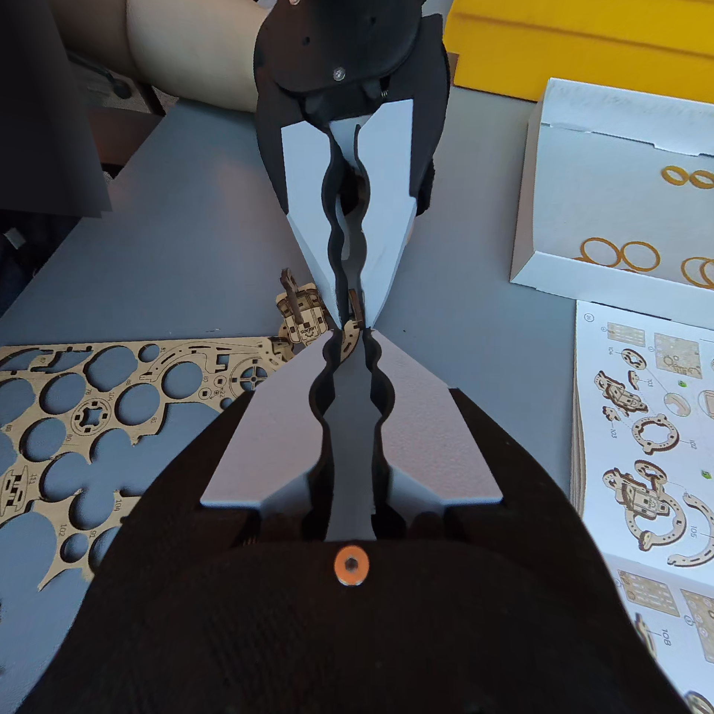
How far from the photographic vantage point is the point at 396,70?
13.1 centimetres

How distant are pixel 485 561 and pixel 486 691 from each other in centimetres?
1.6

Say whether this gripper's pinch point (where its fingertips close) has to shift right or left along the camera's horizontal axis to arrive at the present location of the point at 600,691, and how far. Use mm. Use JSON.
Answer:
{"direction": "right", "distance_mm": 33}

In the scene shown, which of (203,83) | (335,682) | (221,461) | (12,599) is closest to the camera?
(335,682)

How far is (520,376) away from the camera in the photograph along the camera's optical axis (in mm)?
193

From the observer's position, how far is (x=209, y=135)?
26.9cm

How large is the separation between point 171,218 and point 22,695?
0.281 metres

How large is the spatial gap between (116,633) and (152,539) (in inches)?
0.55

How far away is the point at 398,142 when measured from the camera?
13.3cm

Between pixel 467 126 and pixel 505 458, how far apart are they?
0.319m

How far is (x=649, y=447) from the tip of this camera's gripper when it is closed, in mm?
180

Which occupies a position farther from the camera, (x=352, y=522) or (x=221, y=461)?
(x=352, y=522)

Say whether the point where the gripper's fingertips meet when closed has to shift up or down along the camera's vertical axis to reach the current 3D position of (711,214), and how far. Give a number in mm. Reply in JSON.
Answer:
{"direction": "up", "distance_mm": 101}

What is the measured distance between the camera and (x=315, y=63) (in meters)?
0.136

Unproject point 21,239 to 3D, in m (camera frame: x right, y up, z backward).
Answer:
(-0.233, 0.081, -0.208)

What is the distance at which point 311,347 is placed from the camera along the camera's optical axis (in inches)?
4.58

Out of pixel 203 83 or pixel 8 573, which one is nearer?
pixel 8 573

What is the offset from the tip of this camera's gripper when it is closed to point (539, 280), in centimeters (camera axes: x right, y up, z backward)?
(12.7, 3.9, -5.2)

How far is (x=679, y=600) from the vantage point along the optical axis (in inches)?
5.71

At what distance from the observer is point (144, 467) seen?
0.560 ft

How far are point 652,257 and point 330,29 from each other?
26.1 centimetres

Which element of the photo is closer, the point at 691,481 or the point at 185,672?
the point at 185,672

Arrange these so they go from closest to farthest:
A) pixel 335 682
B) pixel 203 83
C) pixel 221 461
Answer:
1. pixel 335 682
2. pixel 221 461
3. pixel 203 83

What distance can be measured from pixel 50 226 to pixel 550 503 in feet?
1.160

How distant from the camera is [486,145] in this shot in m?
0.268

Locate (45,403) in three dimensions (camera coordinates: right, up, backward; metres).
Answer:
(-0.190, -0.028, -0.183)

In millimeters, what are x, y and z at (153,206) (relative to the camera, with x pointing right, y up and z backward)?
(-163, 121, -240)
